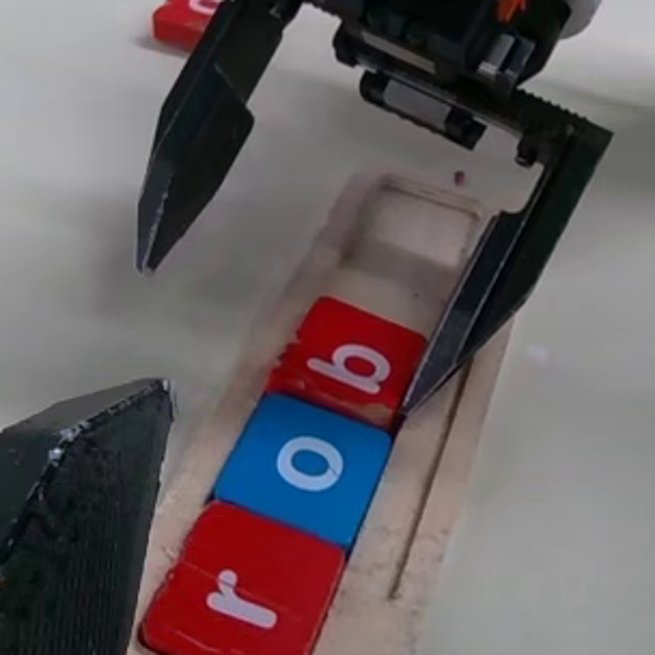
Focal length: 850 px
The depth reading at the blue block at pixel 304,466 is 18.4 centimetres.
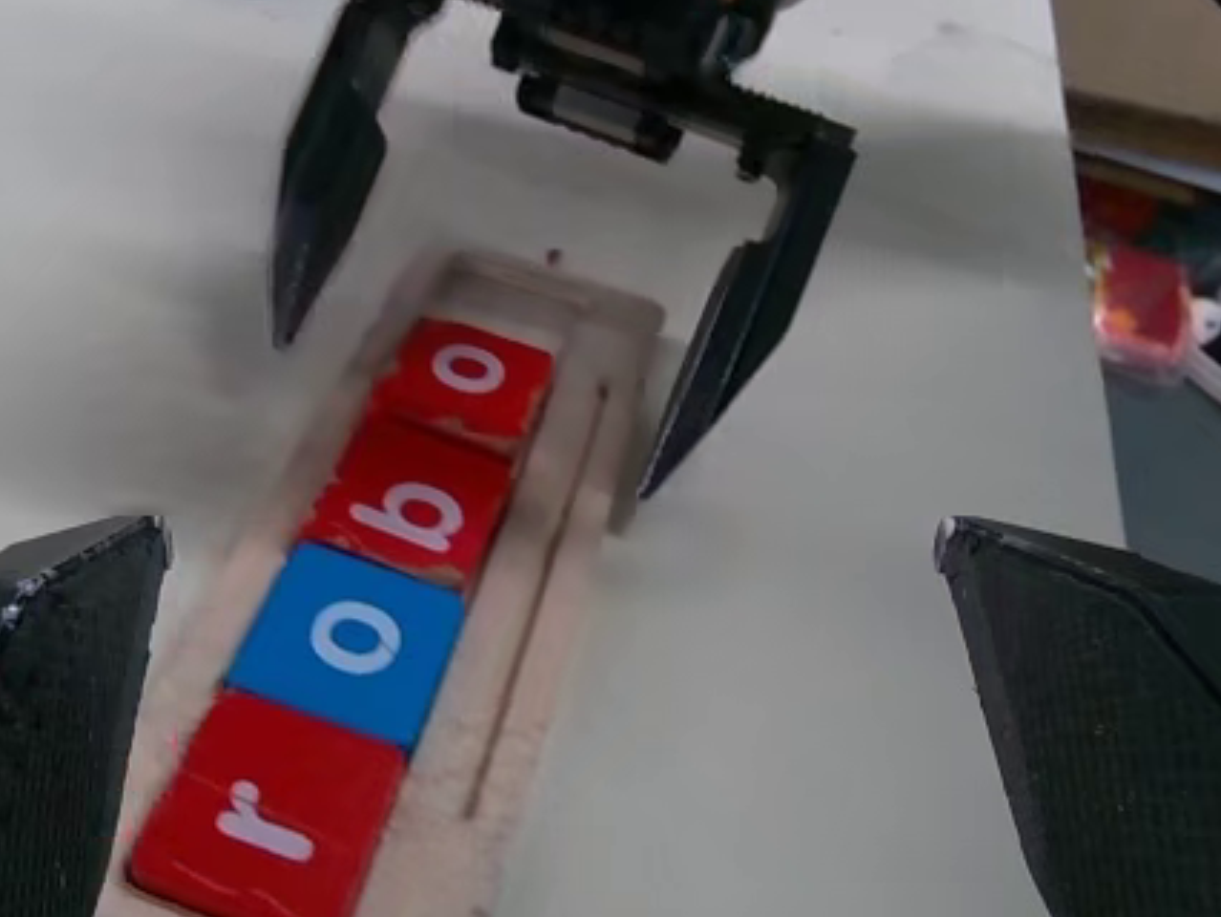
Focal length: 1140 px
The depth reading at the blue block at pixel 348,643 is 18.1 centimetres.
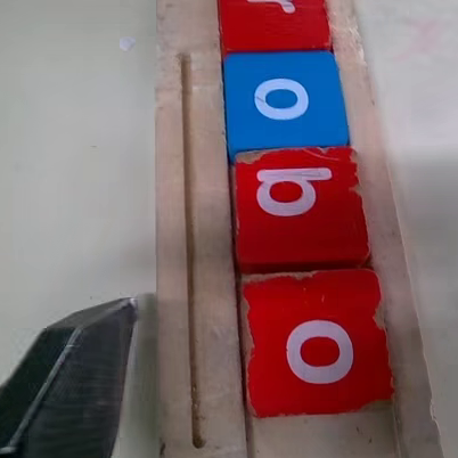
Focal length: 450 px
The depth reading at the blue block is 11.4 centimetres.
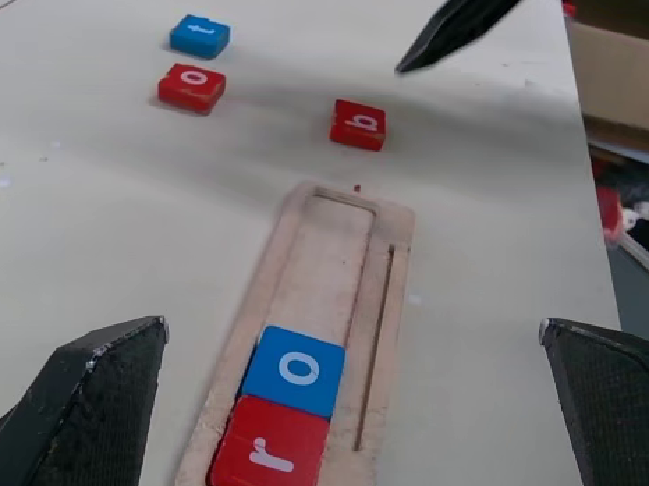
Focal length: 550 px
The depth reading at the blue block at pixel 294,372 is 18.6 centimetres.
